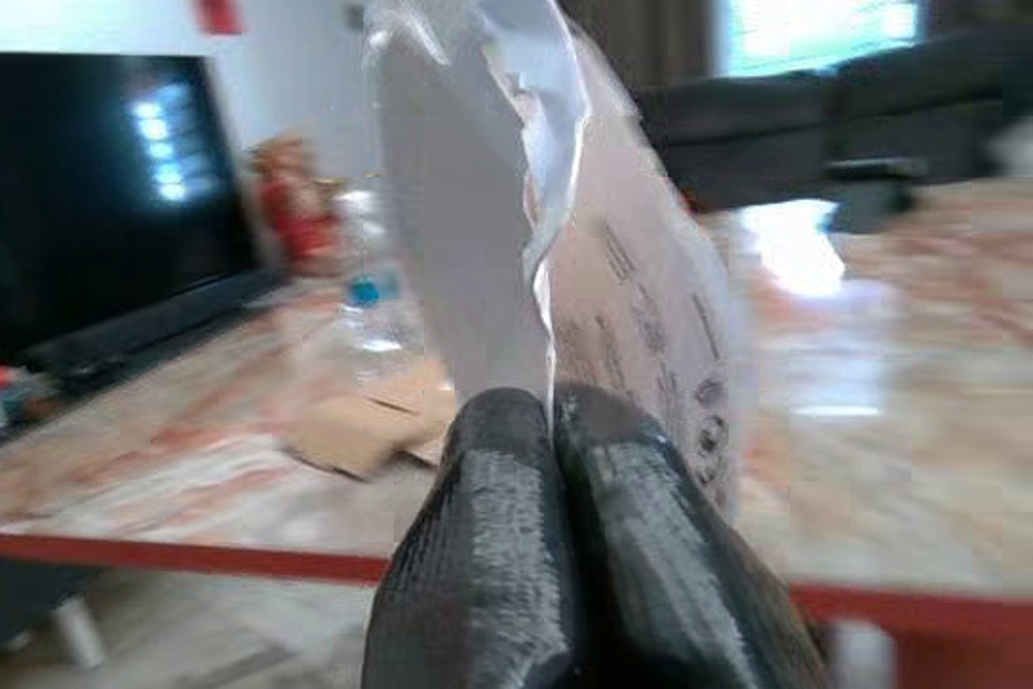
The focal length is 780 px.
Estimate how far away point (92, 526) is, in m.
0.430
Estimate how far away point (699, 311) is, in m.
0.123
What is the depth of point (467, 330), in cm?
13.0
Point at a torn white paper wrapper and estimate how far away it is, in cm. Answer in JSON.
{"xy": [600, 252], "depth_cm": 12.1}
